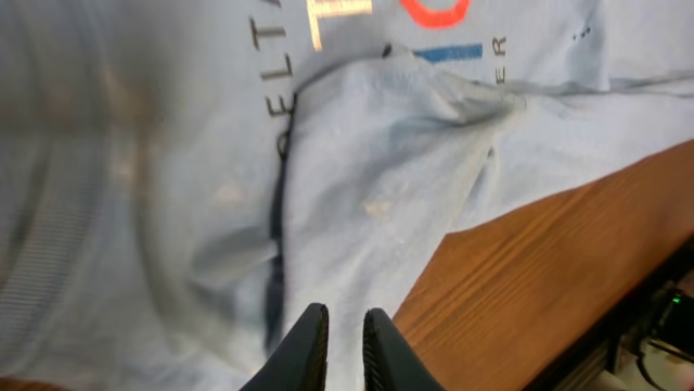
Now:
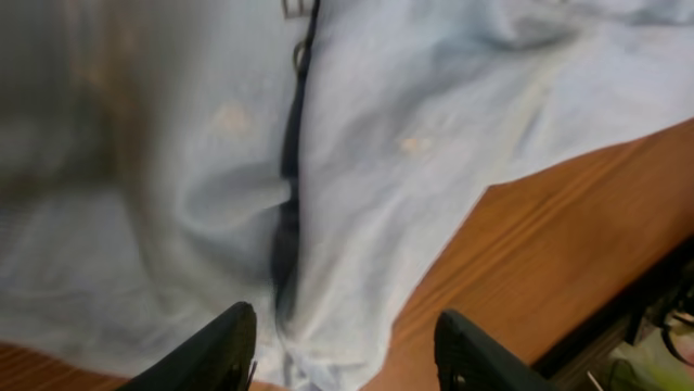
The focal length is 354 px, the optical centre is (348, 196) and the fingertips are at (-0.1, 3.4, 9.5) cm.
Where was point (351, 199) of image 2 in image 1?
[326, 254]
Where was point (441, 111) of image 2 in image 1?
[398, 179]
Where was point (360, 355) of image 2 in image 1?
[341, 386]
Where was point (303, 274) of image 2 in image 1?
[287, 317]
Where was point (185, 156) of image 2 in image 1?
[192, 226]
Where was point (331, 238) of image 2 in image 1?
[310, 286]
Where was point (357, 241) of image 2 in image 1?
[333, 288]
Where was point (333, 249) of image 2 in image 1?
[312, 295]
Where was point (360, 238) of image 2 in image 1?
[335, 285]
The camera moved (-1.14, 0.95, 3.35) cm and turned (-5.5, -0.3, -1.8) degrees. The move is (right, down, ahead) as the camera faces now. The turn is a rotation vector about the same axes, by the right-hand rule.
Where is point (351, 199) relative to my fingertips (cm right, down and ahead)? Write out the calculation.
Match in image 1: (326, 254)
Lens distortion: small
With the camera's turn undone = (326, 254) rotated by (5.5, 0.3, 1.8) degrees = (327, 219)
Parallax in x = 327 - 351 = -24 px
Pixels from centre = 327 - 348 = -21 px
Depth = (focal length * move right - pixels from centre * move ahead) / parallax = (354 * (-1.14) - (-21) * 3.35) / (-24) = (-403.56 - (-70.35)) / (-24) = -333.21 / (-24) = 13.9 cm
Right of the camera = (x - centre x) * depth / focal length = (351 - 348) * 13.9 / 354 = 0.1 cm
Down from the camera = (y - centre y) * depth / focal length = (199 - 196) * 13.9 / 354 = 0.1 cm
Offset = (right, down, depth) - fingertips = (0.1, 0.1, 13.9) - (-0.1, 3.4, 9.5) = (0.2, -3.3, 4.4) cm
Between the fingers? no
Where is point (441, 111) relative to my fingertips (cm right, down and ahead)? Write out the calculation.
Match in image 1: (398, 179)
Lens distortion: small
With the camera's turn undone = (398, 179) rotated by (5.5, 0.3, 1.8) degrees = (401, 146)
Parallax in x = 401 - 441 = -40 px
Pixels from centre = 401 - 348 = 53 px
Depth = (focal length * move right - pixels from centre * move ahead) / parallax = (354 * (-1.14) - 53 * 3.35) / (-40) = (-403.56 - 177.55) / (-40) = -581.11 / (-40) = 14.5 cm
Right of the camera = (x - centre x) * depth / focal length = (441 - 348) * 14.5 / 354 = 3.8 cm
Down from the camera = (y - centre y) * depth / focal length = (111 - 196) * 14.5 / 354 = -3.5 cm
Offset = (right, down, depth) - fingertips = (3.8, -3.5, 14.5) - (-0.1, 3.4, 9.5) = (3.9, -6.9, 5.0) cm
Between the fingers? no
